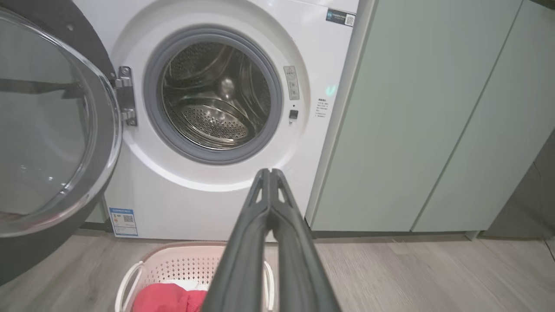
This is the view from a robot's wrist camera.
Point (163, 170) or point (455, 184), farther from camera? Point (455, 184).
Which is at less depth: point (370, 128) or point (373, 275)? Point (370, 128).
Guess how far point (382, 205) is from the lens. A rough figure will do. 29 inches.
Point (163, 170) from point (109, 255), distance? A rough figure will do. 13 inches.
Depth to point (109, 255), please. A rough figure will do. 25 inches.
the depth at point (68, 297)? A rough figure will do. 20 inches.
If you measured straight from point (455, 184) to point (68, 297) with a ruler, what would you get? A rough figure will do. 48 inches.
